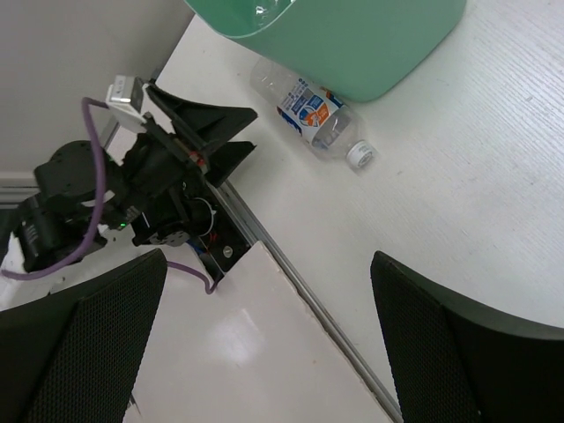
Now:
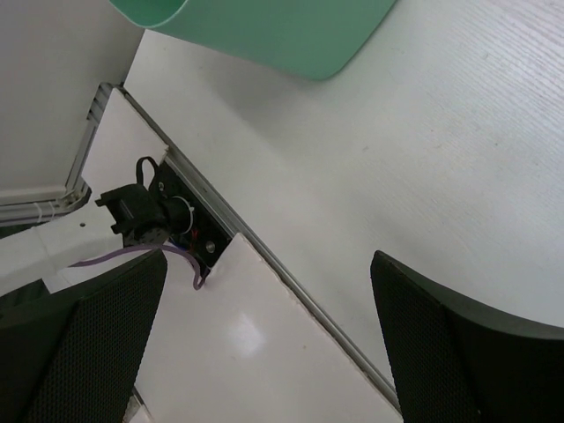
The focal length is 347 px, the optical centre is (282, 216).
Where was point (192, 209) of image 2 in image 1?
[214, 212]
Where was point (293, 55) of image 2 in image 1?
[348, 75]
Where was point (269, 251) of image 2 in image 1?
[288, 262]
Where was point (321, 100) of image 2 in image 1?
[359, 121]
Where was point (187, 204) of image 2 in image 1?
[209, 206]
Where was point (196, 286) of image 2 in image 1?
[208, 291]
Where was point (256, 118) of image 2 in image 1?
[291, 130]
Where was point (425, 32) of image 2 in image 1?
[472, 68]
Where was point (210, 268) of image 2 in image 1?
[224, 273]
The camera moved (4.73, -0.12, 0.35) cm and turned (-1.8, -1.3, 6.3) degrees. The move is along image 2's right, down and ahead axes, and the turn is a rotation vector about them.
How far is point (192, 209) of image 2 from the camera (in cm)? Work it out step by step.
Same point in image 1: (214, 212)
Lens distortion: small
Corrected for the turn = (214, 212) rotated by (1.8, 1.3, -6.3) degrees = (221, 208)
Disparity in x = 221 - 192 = 29 px
Pixels from centre = 221 - 282 = -61 px
Depth = (focal length * move right - pixels from centre * move ahead) / disparity = (347 * 4.73 - (-61) * 0.35) / 29 = (1641.31 - (-21.35)) / 29 = 1662.66 / 29 = 57.3 cm
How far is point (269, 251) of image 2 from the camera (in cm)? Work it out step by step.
Same point in image 1: (288, 262)
Lens distortion: small
Corrected for the turn = (288, 262) rotated by (1.8, 1.3, -6.3) degrees = (300, 250)
Disparity in x = 300 - 269 = 31 px
Pixels from centre = 300 - 282 = 18 px
Depth = (focal length * move right - pixels from centre * move ahead) / disparity = (347 * 4.73 - 18 * 0.35) / 31 = (1641.31 - 6.3) / 31 = 1635.01 / 31 = 52.7 cm
